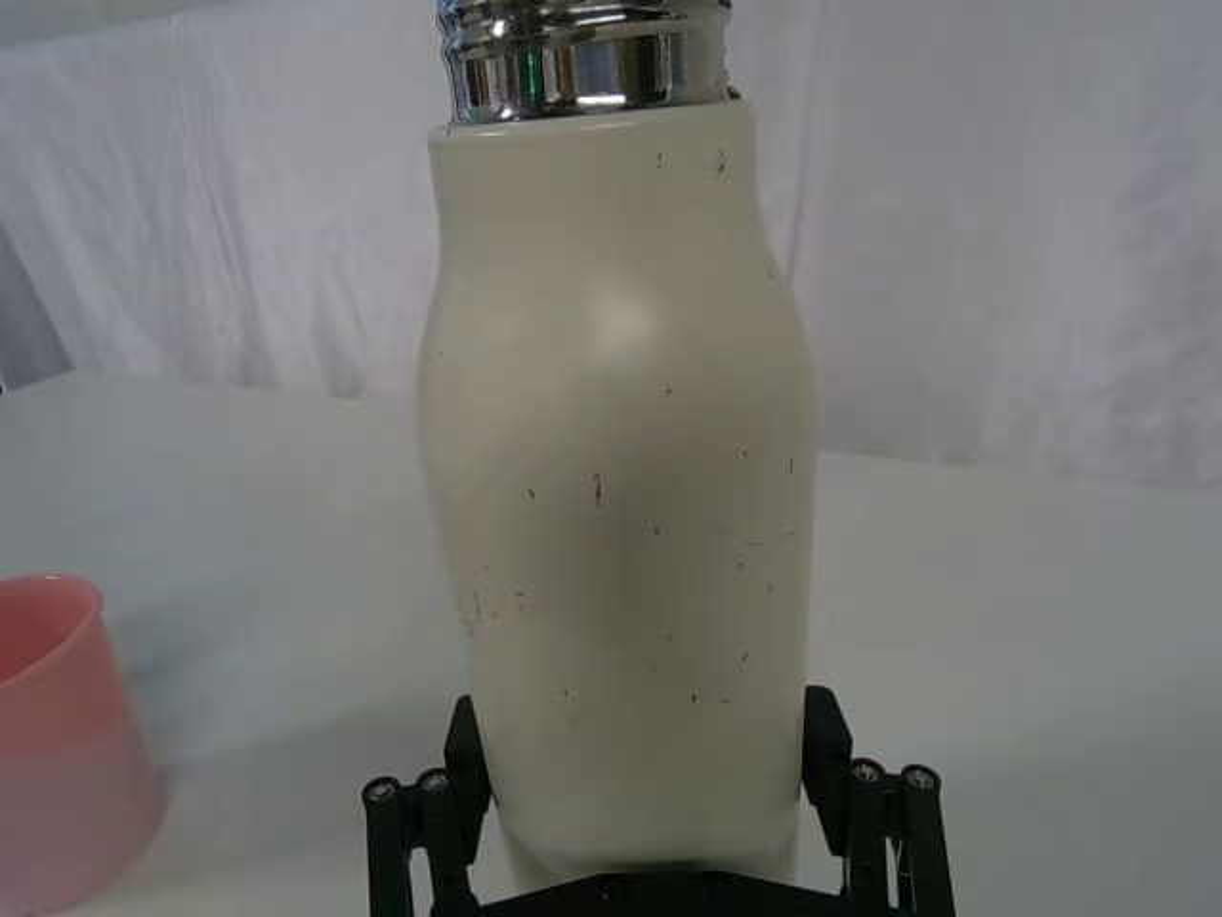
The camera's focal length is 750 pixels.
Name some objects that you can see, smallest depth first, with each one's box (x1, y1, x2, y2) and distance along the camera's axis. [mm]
- pink plastic cup: [0, 575, 166, 917]; 220 mm
- white curtain: [0, 0, 1222, 485]; 434 mm

